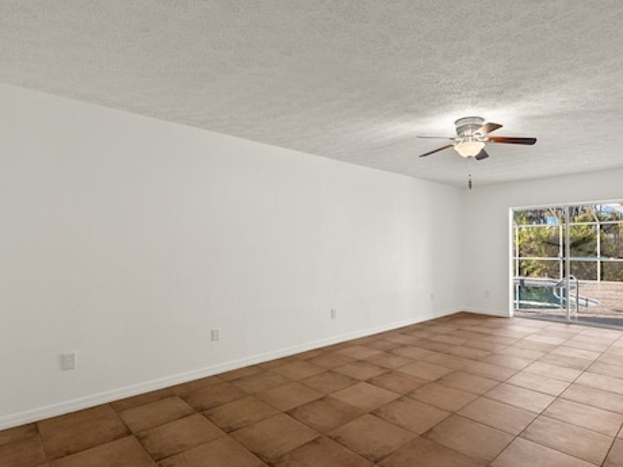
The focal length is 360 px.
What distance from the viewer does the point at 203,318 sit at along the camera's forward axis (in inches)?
156

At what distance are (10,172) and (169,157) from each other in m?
1.26

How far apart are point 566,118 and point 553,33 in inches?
68.4

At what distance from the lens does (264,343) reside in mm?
4451

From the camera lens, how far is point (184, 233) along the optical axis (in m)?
3.89

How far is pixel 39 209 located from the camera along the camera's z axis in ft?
10.2

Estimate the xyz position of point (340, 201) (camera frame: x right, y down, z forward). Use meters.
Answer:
(0.44, -0.47, 5.38)

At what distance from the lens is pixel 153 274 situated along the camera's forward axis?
3660 mm

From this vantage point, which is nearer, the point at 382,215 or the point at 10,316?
the point at 10,316

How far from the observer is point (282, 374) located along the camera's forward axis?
13.1 feet

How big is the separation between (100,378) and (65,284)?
895 millimetres

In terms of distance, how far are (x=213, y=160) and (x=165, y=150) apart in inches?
19.9

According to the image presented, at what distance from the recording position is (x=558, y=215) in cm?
658

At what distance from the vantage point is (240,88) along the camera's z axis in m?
3.00

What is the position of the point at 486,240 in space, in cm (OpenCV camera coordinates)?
(361, 14, 726)

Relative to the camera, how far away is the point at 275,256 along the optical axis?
4600mm

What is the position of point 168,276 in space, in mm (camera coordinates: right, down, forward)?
(-1436, 445, 3760)

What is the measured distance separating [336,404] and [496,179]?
17.4 ft

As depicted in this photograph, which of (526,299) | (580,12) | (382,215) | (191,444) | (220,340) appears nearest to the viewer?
(580,12)

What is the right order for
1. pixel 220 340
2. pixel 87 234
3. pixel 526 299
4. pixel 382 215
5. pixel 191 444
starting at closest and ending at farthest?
pixel 191 444, pixel 87 234, pixel 220 340, pixel 382 215, pixel 526 299

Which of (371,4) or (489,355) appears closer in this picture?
(371,4)

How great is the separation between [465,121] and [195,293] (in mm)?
3243
